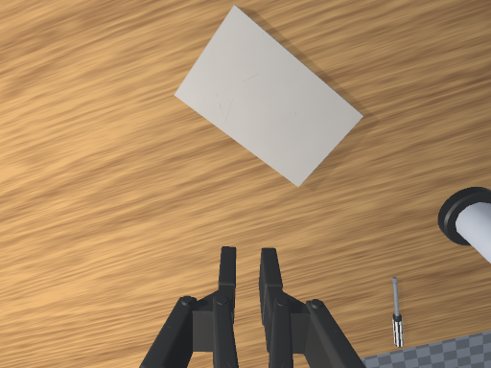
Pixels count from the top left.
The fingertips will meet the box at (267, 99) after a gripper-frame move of 30 mm right, 60 mm up and 257 mm forward.
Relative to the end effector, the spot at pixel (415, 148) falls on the right.
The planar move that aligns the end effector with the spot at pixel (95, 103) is 192 mm left and 52 mm up.
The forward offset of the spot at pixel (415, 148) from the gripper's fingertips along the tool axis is 279 mm.
